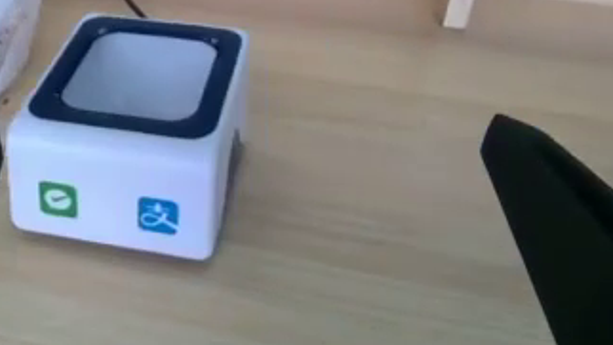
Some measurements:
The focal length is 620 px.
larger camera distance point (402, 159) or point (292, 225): point (402, 159)
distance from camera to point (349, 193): 0.35 metres
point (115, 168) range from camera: 0.25 metres
